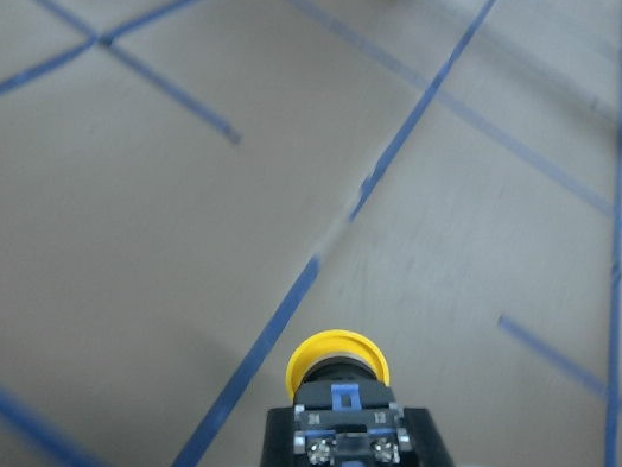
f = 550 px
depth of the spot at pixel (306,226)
About 40.4 centimeters.
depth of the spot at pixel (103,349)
About 28.7 centimeters.
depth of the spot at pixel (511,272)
About 46.4 centimeters.
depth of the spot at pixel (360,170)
About 47.1 centimeters.
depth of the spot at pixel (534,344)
About 42.0 centimeters.
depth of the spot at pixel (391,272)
About 40.8 centimeters.
